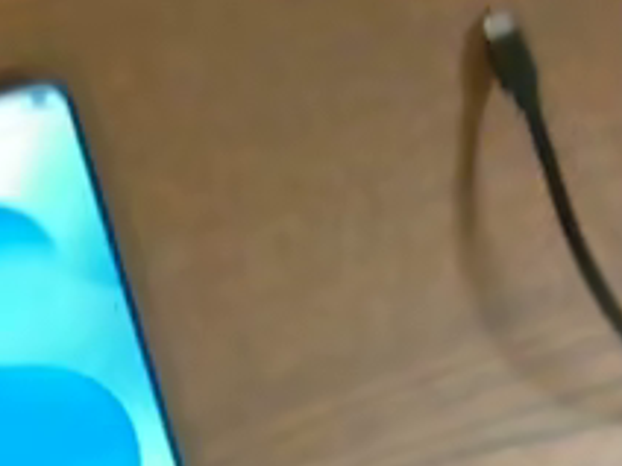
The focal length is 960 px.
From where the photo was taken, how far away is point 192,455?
10.85 inches

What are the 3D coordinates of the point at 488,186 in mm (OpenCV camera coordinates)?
(51, -14, 314)

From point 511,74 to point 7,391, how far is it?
0.181m

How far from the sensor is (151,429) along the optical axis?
10.36 inches

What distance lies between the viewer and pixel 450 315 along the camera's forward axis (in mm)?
306

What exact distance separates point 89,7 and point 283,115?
6.6 centimetres

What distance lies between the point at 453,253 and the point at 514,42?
0.068 m

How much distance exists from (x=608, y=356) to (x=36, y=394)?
177mm

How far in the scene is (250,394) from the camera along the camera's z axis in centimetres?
28.3

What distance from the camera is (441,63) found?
0.313 metres

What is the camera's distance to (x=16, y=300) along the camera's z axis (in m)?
0.255

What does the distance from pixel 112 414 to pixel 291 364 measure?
2.24 inches

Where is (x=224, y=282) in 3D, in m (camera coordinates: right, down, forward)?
(-0.026, 0.015, 0.284)

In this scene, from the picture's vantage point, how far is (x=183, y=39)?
28.7 centimetres

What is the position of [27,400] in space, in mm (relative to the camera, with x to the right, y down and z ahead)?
(-77, 46, 253)

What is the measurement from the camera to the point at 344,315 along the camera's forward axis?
295mm

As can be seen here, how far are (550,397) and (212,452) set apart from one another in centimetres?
10.6

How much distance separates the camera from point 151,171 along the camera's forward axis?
11.01 inches
